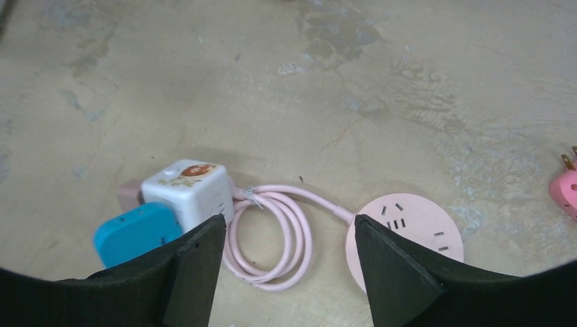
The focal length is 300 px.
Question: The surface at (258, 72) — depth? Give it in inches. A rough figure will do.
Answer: 13 inches

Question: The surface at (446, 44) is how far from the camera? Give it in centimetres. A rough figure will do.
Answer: 31 centimetres

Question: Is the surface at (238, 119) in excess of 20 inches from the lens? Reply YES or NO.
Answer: NO

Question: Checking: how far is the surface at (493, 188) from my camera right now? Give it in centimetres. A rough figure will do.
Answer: 28 centimetres

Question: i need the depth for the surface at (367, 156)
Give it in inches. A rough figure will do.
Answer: 12 inches

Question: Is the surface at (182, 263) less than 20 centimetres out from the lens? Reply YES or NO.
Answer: YES

